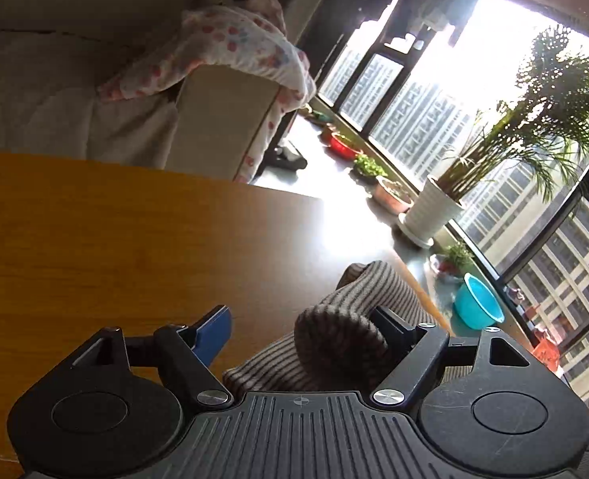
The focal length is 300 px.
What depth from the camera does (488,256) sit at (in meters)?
1.834

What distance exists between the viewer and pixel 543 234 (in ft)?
4.768

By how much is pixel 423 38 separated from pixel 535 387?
123.02 inches

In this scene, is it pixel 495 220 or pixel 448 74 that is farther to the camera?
pixel 448 74

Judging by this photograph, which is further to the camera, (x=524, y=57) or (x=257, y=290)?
(x=524, y=57)

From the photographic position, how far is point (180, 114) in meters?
0.635

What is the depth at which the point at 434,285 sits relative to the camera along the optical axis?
5.560 ft

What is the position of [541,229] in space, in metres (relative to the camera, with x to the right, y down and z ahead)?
(1.633, -0.067, 1.482)

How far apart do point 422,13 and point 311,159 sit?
1431 millimetres

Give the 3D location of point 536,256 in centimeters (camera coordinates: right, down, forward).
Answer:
(163.7, 11.4, 153.9)

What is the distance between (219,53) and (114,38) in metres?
0.759

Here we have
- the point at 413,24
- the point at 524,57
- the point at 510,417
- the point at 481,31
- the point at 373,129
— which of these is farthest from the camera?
the point at 373,129

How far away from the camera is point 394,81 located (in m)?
2.602

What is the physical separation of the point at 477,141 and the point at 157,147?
1867mm

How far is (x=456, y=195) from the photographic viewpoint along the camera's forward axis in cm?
172.3

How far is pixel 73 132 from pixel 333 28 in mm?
1066

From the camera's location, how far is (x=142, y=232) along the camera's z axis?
222 mm

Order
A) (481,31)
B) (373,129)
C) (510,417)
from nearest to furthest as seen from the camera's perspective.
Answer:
(510,417) < (481,31) < (373,129)

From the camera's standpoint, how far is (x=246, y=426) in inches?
1.98

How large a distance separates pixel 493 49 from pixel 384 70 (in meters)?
1.311

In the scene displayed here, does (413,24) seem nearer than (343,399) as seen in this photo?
No

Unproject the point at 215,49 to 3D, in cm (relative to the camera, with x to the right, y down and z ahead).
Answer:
(-16.6, -39.4, 51.7)

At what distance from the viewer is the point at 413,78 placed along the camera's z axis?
2.409m
